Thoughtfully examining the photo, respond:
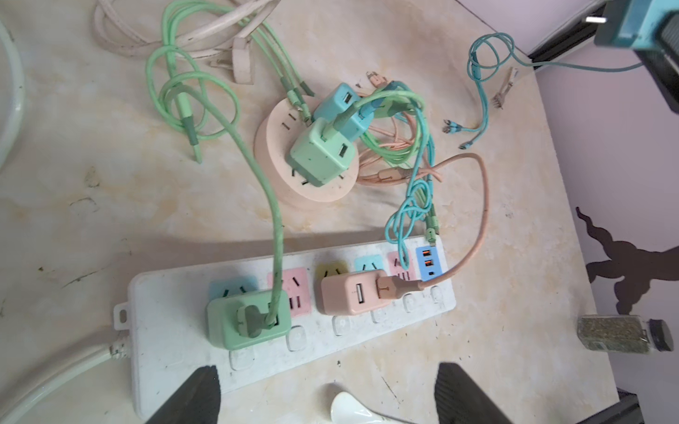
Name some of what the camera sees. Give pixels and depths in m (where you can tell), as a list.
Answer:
- peach adapter (351,300): 0.218 m
- green adapter (248,323): 0.152 m
- teal cable (484,66)

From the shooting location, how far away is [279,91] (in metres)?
0.317

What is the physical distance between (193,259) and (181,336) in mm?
58

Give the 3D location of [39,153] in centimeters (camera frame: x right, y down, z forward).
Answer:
(-19.5, -3.6, 19.2)

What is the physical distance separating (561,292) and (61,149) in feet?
2.292

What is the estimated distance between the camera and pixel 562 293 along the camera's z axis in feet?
1.864

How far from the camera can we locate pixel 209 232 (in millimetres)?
244

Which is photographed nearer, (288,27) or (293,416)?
(293,416)

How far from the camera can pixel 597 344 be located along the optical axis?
1.804ft

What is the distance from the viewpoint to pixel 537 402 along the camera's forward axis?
447 mm

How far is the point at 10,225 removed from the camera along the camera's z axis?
0.177 m

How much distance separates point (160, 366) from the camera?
180mm

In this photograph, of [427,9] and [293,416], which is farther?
[427,9]

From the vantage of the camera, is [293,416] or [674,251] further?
[674,251]

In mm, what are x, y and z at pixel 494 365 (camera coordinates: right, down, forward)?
(196, 183, 412)

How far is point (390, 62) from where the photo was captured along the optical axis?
442mm

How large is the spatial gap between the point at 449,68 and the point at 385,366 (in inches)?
17.96

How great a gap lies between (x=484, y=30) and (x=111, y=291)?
2.525 ft
